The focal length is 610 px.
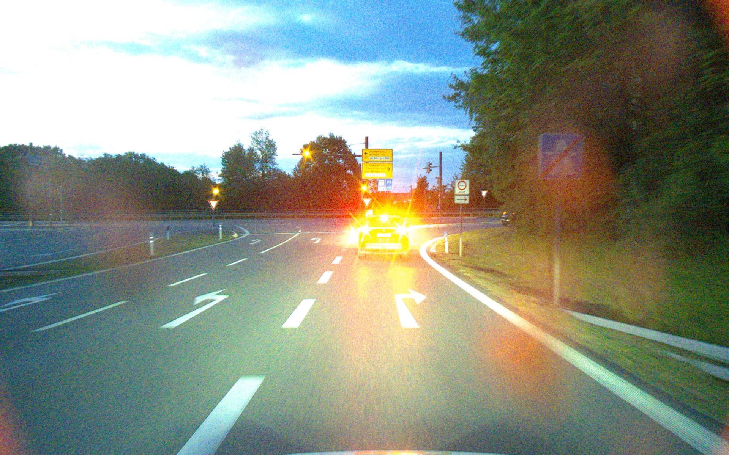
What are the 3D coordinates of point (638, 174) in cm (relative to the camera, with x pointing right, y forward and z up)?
(651, 1488, 113)

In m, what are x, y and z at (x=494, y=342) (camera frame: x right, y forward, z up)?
(1.64, 8.07, -1.49)

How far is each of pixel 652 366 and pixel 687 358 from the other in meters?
0.41

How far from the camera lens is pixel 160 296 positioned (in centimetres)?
1320

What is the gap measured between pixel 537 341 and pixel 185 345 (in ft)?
15.1

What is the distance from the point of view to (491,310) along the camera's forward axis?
10.9 meters

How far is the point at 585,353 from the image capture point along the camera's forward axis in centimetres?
745

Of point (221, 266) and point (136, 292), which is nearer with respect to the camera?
point (136, 292)

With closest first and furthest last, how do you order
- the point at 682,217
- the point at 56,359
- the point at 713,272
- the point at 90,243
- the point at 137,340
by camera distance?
the point at 56,359 < the point at 137,340 < the point at 713,272 < the point at 682,217 < the point at 90,243

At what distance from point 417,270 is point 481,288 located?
4575 mm

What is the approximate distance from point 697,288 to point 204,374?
8.66m

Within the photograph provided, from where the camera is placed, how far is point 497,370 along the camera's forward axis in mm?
6539

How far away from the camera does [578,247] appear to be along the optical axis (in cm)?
1919

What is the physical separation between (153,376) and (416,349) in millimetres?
3058

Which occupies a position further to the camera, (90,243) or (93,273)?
(90,243)

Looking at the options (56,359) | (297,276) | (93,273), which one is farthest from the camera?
(93,273)

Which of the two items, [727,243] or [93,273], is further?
[93,273]

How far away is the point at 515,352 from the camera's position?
7.40 m

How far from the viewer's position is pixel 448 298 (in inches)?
491

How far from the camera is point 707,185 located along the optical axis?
40.5 feet

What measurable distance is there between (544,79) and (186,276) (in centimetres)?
1143

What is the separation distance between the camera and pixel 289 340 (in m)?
8.09

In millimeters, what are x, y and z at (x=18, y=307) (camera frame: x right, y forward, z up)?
(-6980, 12137, -1579)
